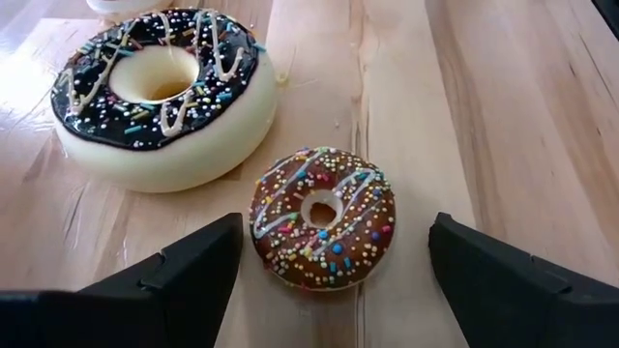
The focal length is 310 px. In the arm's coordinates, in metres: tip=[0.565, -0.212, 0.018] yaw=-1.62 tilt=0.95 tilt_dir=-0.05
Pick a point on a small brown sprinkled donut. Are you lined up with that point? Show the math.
Small brown sprinkled donut: at (324, 217)
Spot straight below the gripper: (341, 231)
Offset right in the image ≈ -0.006 m
Offset up in the image ≈ 0.001 m
Image right, in the arm's axes = (cos(yaw), sin(yaw)) = (cos(-1.62), sin(-1.62)) = (-0.049, -0.999)
Image up, in the arm's axes = (-sin(yaw), cos(yaw)) = (0.999, -0.049)
Move = offset right × image right + offset up × image up = -0.006 × (-0.049, -0.999) + 0.001 × (0.999, -0.049) = (0.001, 0.006) m
Goal = tip + move = (0.565, -0.212) + (0.001, 0.006) = (0.566, -0.206) m
Distance to move = √(0.001² + 0.006²) = 0.006 m
Lined up (within 0.02 m)? 0.006 < 0.02, so yes
